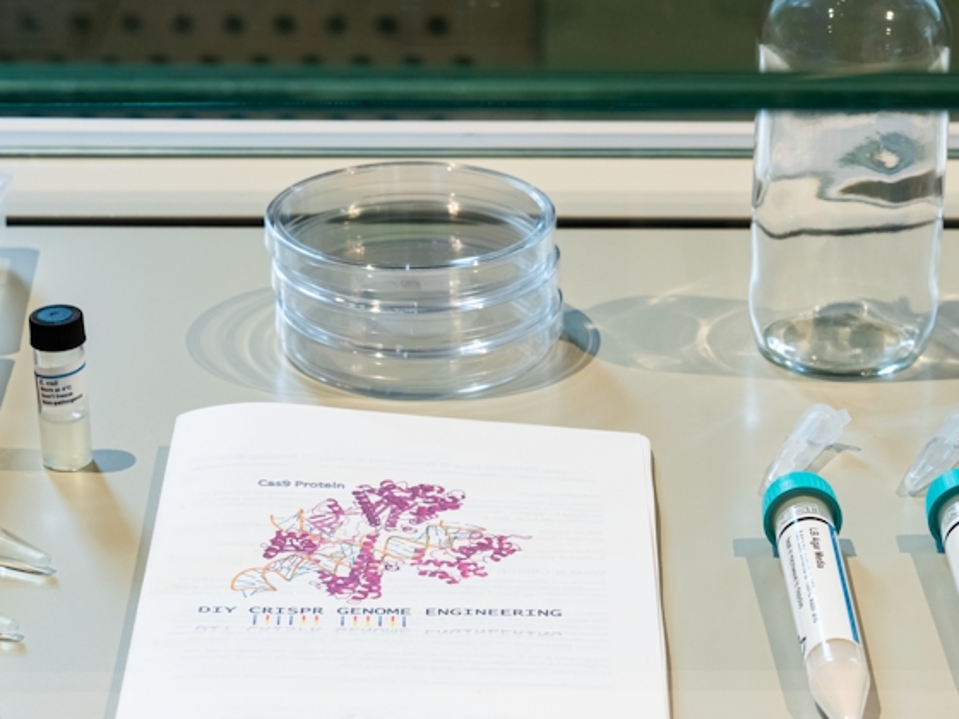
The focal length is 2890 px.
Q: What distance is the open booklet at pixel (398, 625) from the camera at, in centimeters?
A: ~77.3 centimeters.
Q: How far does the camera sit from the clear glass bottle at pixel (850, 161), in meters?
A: ~0.910 meters.
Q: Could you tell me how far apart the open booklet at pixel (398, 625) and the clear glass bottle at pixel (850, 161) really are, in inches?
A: ~9.5 inches.
